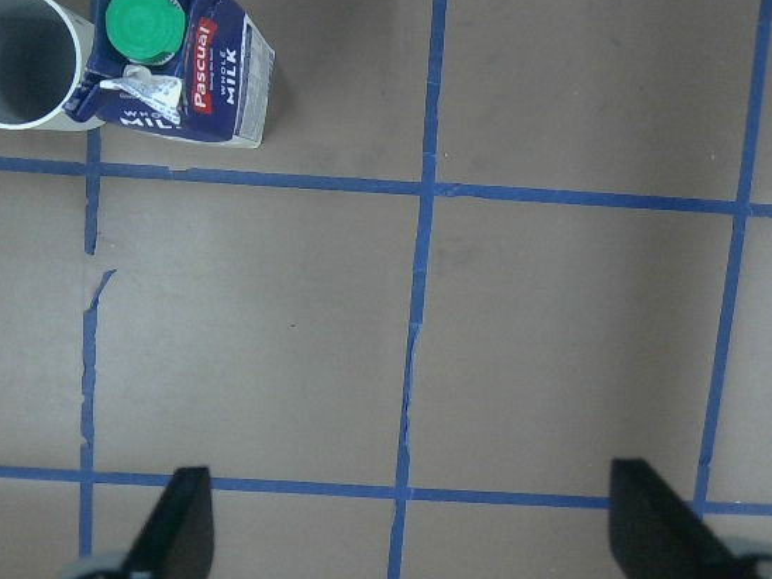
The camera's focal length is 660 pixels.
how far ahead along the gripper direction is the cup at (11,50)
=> 11.7 inches
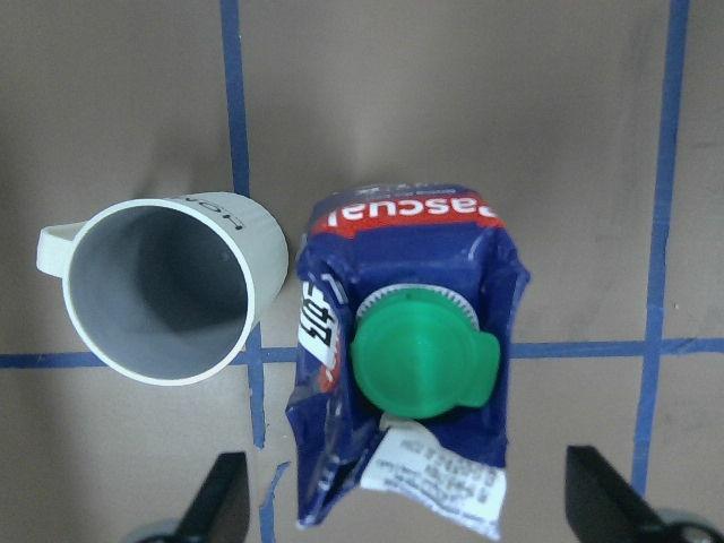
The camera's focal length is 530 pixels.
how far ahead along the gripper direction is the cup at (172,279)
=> 6.2 inches
